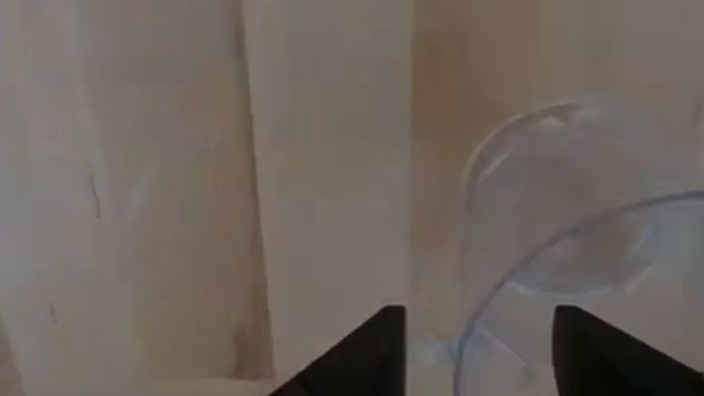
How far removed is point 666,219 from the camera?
0.170 m

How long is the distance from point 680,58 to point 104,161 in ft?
0.565

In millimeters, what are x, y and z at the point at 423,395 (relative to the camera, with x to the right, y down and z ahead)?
(26, 72, 202)

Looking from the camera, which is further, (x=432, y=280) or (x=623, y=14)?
(x=432, y=280)

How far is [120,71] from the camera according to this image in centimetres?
17.4

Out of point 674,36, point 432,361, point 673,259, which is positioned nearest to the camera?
point 674,36

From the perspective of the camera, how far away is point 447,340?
0.193 m

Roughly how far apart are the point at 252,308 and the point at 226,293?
10 mm

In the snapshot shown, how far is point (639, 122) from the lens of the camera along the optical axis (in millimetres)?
161

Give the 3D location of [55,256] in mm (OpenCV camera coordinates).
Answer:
(-95, 19, 198)

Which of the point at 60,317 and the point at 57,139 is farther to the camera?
the point at 60,317

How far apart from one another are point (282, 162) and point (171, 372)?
0.297 feet

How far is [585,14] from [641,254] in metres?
0.078

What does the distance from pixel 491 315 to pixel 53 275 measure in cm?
14.6

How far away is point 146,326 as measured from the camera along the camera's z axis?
204 millimetres

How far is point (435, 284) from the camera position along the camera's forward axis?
0.612 ft

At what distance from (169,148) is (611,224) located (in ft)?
0.454

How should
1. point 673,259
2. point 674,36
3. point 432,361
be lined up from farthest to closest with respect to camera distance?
point 432,361
point 673,259
point 674,36

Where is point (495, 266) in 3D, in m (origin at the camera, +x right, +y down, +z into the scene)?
(0.047, 0.023, 0.182)

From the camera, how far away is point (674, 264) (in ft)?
0.572

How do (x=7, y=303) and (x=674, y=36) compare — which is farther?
(x=7, y=303)

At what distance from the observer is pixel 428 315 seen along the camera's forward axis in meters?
0.191

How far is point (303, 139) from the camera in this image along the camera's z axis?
17.5 centimetres
